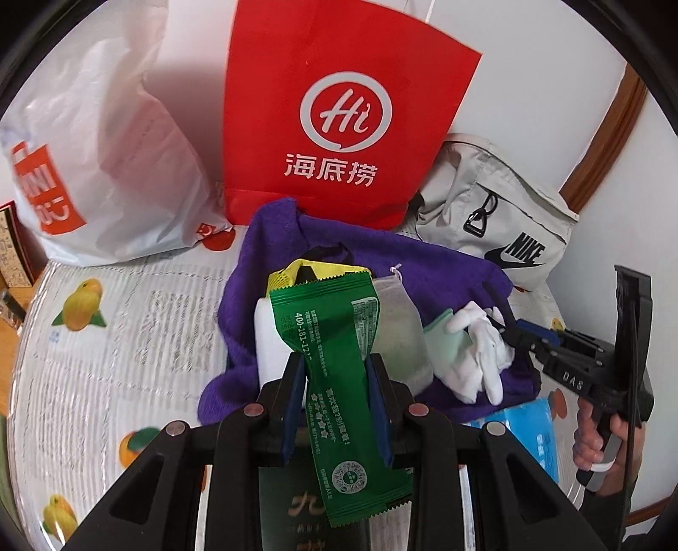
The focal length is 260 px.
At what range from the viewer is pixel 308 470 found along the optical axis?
123mm

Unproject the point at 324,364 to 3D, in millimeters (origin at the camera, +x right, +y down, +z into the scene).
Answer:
(-5, 32, 118)

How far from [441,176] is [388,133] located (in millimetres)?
122

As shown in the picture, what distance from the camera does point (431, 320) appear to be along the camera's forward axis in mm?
284

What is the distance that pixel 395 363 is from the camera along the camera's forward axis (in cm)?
20.0

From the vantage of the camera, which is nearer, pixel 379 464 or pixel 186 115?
pixel 379 464

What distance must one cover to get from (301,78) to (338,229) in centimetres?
16.7

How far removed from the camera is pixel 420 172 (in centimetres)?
26.4

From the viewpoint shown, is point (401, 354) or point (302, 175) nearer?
point (401, 354)

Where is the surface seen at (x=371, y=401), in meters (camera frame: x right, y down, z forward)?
(0.015, 0.044, 0.102)

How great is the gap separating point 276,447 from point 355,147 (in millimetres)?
253

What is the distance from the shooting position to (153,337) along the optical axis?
19.5 centimetres

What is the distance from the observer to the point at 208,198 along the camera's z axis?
0.264m

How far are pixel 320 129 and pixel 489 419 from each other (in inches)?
12.64

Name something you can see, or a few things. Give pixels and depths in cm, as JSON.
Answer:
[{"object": "green sachet", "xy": [339, 360], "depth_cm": 11.9}]

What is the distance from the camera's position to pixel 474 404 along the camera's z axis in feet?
0.669

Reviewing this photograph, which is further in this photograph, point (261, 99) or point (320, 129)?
point (320, 129)

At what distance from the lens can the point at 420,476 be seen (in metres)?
0.051
